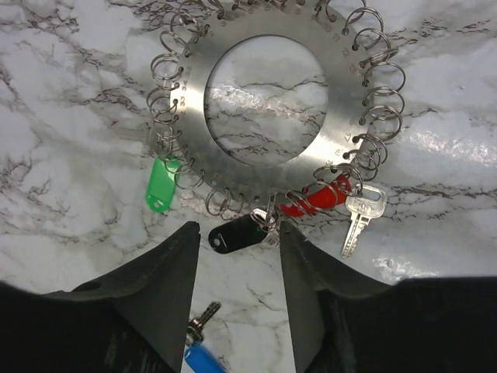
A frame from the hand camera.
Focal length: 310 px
Input: Where should a robot be, right or left of the silver blade at [356, 217], to push it away from the side edge of the picture it's nearest?
Output: Right
Input: If the photo were cut along a vertical line running between the black key at [236, 233] and the silver blade at [356, 217], which piece would hold the black key at [236, 233], the right or left one?
Output: Left
Input: If the two objects switched spots, which would shift left in the camera's view, the black key at [236, 233] or the red key at [314, 198]?
Output: The red key
Input: If the green key at [159, 190] were moved slightly leftward in the frame, would it get farther from the red key at [314, 198] in the image?
Output: Yes
